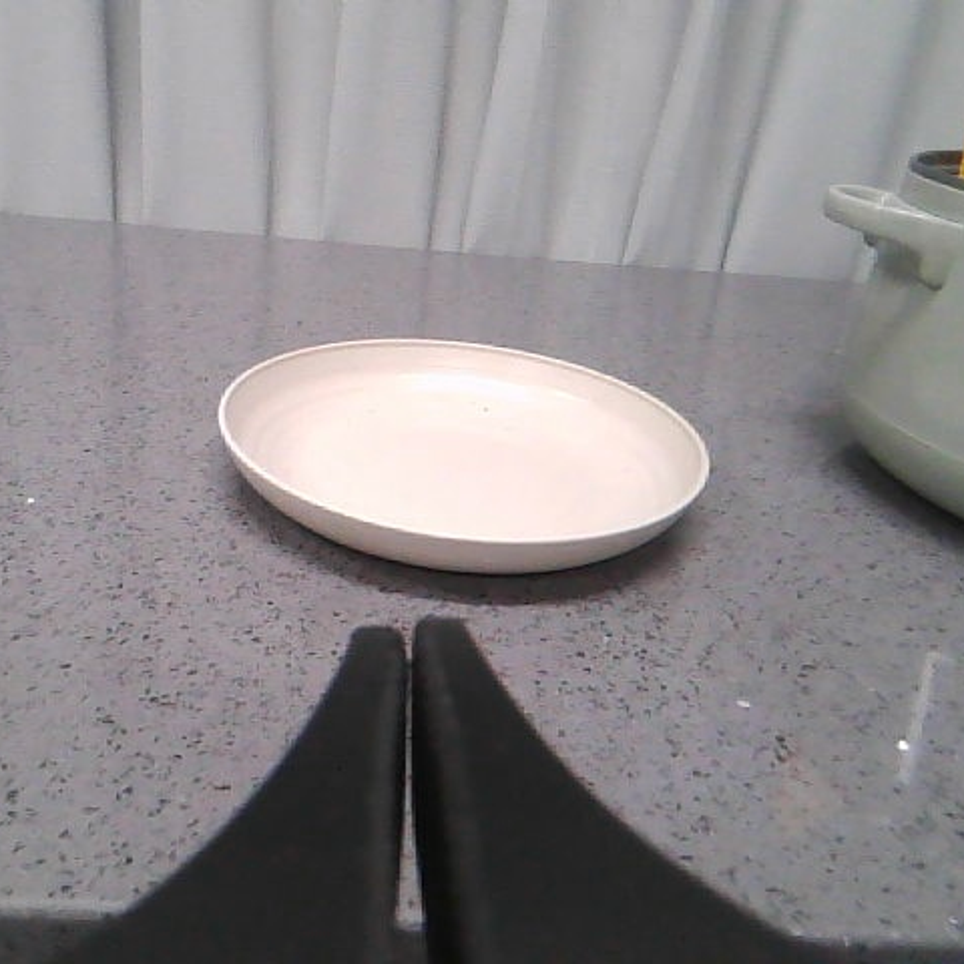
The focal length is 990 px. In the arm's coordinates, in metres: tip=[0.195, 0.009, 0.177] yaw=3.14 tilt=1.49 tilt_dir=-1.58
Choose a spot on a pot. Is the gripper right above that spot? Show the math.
Pot: at (956, 352)
Going straight down, the gripper lands at: (380, 911)
Gap right in the picture ≈ 0.222 m
Gap up in the picture ≈ 0.261 m
Picture right, in the arm's axes = (cos(yaw), sin(yaw)) = (cos(3.14), sin(3.14)) = (-1.000, 0.002)
Picture up, in the arm's axes = (-sin(yaw), cos(yaw)) = (-0.002, -1.000)
Move = gap right · picture right + gap up · picture up = 0.222 · (-1.000, 0.002) + 0.261 · (-0.002, -1.000) = (-0.223, -0.261) m
New position = tip + move = (0.195, 0.009) + (-0.223, -0.261) = (-0.028, -0.252) m
Distance to move = √((-0.223)² + (-0.261)²) = 0.343 m
Lined up (within 0.02 m)? 0.343 ≥ 0.02, so no
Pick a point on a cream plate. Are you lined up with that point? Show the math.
Cream plate: at (456, 456)
Going straight down, the gripper lands at: (380, 911)
Gap right in the picture ≈ 0.038 m
Gap up in the picture ≈ 0.285 m
Picture right, in the arm's axes = (cos(yaw), sin(yaw)) = (cos(3.14), sin(3.14)) = (-1.000, 0.002)
Picture up, in the arm's axes = (-sin(yaw), cos(yaw)) = (-0.002, -1.000)
Move = gap right · picture right + gap up · picture up = 0.038 · (-1.000, 0.002) + 0.285 · (-0.002, -1.000) = (-0.039, -0.285) m
New position = tip + move = (0.195, 0.009) + (-0.039, -0.285) = (0.156, -0.276) m
Distance to move = √((-0.039)² + (-0.285)²) = 0.288 m
Lined up (within 0.02 m)? 0.288 ≥ 0.02, so no
